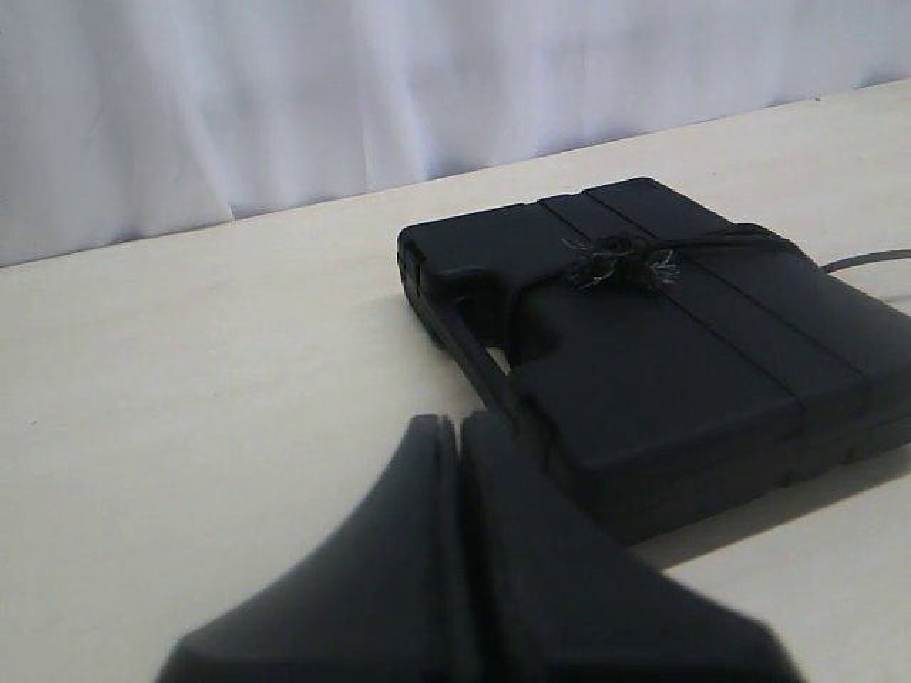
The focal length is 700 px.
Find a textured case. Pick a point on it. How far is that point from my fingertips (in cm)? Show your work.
Where the fingertips would meet: at (462, 496), depth ≈ 12.0 cm
Textured case: at (709, 392), depth ≈ 32.2 cm
Forward = object depth − fingertip depth = 32.2 − 12.0 = 20.2 cm
Right of the fingertips ≈ 11.6 cm
Down from the fingertips ≈ 0.6 cm
Total distance = √(forward² + right² + down²) = √(20.2² + 11.6² + 0.6²) = 23.3 cm
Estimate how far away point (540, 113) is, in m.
0.726
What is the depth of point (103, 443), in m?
0.407
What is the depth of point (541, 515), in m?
0.081
